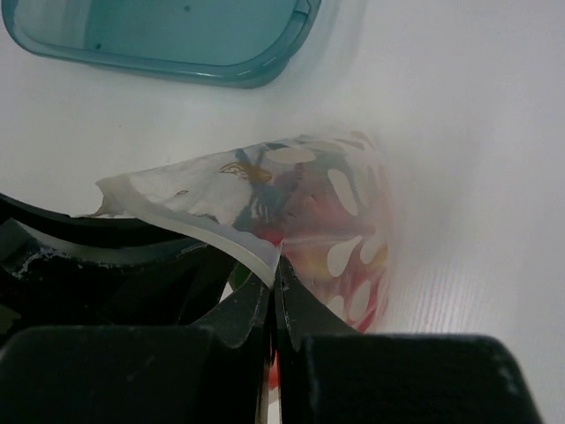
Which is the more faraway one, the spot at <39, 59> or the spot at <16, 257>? the spot at <39, 59>
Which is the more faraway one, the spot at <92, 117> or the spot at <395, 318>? the spot at <92, 117>
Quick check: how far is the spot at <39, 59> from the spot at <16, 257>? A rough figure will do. 52 centimeters
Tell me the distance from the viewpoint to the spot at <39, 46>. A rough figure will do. 39 centimeters
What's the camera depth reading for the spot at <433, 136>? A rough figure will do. 37 centimeters
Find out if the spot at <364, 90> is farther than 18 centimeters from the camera yep
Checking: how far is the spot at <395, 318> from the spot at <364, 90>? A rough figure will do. 25 centimeters
